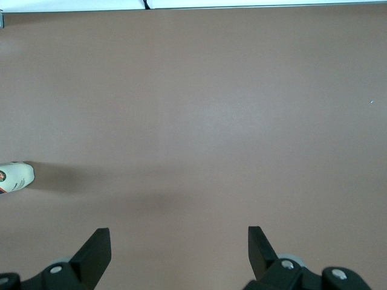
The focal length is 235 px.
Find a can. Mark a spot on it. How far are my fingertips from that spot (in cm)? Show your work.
Where the fingertips would meet: pixel (179, 231), depth ~ 16.4 cm
Can: pixel (16, 176), depth ~ 56.7 cm
Ahead = object depth - fingertip depth = 56.7 - 16.4 = 40.3 cm
Right of the fingertips ~ -42.5 cm
Down from the fingertips ~ 1.6 cm
Straight-line distance = sqrt(ahead**2 + right**2 + down**2) = sqrt(40.3**2 + (-42.5)**2 + 1.6**2) = 58.6 cm
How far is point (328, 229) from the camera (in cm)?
65.0
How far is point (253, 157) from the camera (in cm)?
64.0
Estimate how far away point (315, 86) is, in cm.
63.3
